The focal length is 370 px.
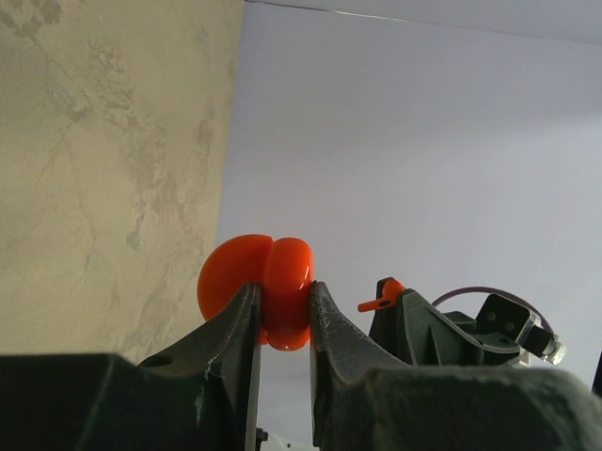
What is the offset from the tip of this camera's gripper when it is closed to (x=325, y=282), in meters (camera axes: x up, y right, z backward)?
(-0.090, 0.051, -0.637)

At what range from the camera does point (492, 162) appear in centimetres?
78.0

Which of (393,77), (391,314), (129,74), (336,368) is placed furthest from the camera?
(393,77)

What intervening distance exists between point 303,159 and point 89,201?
20.16 inches

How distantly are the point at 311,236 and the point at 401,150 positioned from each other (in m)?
0.262

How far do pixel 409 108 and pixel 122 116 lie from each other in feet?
1.972

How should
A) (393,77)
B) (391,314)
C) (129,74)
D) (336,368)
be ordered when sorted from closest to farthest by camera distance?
(336,368) → (391,314) → (129,74) → (393,77)

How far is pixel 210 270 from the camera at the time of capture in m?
0.160

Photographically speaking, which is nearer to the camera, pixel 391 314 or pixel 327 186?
pixel 391 314

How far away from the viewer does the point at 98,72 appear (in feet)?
0.964

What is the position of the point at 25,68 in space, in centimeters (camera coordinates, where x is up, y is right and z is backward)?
(9.9, -17.3, -22.3)

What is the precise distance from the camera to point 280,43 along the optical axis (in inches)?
30.05

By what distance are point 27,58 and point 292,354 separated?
0.691 m

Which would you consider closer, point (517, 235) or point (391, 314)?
point (391, 314)

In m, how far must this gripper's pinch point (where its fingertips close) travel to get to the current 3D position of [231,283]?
0.025

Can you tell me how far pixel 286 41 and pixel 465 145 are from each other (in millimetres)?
437

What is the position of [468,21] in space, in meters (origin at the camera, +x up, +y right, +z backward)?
(0.422, 0.332, -0.735)

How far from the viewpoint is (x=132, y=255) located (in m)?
0.395

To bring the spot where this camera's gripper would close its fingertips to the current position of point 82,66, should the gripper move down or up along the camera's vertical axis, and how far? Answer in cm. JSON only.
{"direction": "up", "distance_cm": 14.8}

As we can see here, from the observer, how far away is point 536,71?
0.771 m

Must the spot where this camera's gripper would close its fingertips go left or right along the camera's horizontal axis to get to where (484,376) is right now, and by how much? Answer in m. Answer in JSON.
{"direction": "right", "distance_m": 0.024}

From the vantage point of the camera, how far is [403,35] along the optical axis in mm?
766

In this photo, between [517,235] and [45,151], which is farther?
[517,235]

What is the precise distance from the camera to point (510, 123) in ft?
2.547

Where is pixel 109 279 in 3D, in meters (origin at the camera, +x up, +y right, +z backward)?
(-0.050, -0.192, -0.355)

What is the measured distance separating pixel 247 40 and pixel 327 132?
25.5 cm

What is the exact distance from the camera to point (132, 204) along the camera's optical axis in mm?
380
